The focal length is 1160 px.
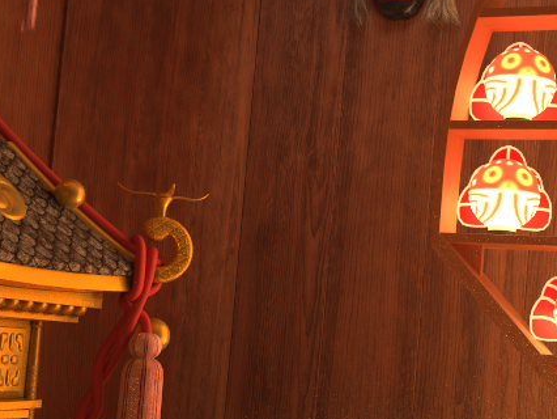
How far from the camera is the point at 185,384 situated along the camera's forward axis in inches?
115

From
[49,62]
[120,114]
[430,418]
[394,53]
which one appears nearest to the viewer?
[49,62]

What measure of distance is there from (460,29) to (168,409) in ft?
3.94

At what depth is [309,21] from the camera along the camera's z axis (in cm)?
314

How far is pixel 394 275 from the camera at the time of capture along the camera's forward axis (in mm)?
2925

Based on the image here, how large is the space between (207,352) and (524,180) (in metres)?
1.14

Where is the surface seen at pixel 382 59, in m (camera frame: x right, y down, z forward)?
(0.27, -0.39, 3.03)

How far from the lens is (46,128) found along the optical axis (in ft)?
7.95

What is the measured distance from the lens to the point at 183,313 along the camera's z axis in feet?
9.51

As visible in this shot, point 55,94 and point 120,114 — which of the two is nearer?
point 55,94

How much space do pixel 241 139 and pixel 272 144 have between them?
0.08m

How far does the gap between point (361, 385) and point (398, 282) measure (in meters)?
0.28

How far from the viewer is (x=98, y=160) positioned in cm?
258

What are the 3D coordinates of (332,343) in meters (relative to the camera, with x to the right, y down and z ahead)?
(0.14, 0.35, 2.98)

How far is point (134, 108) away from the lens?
8.84 feet

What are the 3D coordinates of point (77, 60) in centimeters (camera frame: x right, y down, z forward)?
(-42, -31, 249)

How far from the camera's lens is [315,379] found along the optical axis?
9.79 feet

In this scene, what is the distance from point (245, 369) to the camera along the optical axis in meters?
3.08

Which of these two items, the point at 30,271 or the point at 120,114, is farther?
the point at 120,114

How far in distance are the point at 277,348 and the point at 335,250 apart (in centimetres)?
30

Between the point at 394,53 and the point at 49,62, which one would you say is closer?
the point at 49,62

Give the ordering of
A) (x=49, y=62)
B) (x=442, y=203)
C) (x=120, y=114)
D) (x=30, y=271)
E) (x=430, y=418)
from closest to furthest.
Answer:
1. (x=30, y=271)
2. (x=442, y=203)
3. (x=49, y=62)
4. (x=120, y=114)
5. (x=430, y=418)

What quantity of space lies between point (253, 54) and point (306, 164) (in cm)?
35
